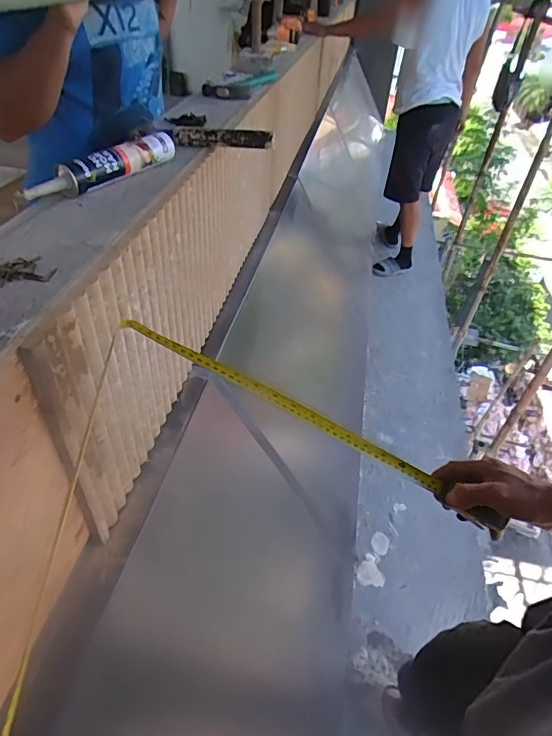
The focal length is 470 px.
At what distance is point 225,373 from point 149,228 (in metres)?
0.285

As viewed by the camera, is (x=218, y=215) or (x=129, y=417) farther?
(x=218, y=215)

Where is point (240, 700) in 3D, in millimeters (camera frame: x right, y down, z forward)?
(-92, 862, 1211)

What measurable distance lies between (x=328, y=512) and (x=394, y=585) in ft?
0.982

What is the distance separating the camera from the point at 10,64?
31.68 inches

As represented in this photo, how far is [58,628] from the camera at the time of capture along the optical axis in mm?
658

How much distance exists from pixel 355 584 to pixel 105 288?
1263 millimetres

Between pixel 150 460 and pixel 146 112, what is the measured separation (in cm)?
76.2

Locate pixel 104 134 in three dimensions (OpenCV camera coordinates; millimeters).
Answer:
(-367, -499, 1002)

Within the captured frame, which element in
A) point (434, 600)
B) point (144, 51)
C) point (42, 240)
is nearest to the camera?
point (42, 240)

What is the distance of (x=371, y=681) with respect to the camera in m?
1.231

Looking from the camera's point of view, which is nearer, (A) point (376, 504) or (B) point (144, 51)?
(B) point (144, 51)

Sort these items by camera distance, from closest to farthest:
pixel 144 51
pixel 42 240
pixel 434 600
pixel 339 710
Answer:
1. pixel 42 240
2. pixel 144 51
3. pixel 339 710
4. pixel 434 600

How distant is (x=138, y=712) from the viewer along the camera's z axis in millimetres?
1127

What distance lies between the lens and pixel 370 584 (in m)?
1.474

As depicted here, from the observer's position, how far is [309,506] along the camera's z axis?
1.544 m

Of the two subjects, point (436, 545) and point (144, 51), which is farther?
point (436, 545)

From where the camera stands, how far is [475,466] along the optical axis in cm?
57.7

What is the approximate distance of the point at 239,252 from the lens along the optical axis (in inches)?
52.25

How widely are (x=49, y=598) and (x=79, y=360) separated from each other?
1.075ft

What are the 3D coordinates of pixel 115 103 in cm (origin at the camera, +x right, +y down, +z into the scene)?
(-33.6, -55.4, 97.8)

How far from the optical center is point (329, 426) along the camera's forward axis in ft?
1.828

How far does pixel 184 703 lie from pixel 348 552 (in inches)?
24.63
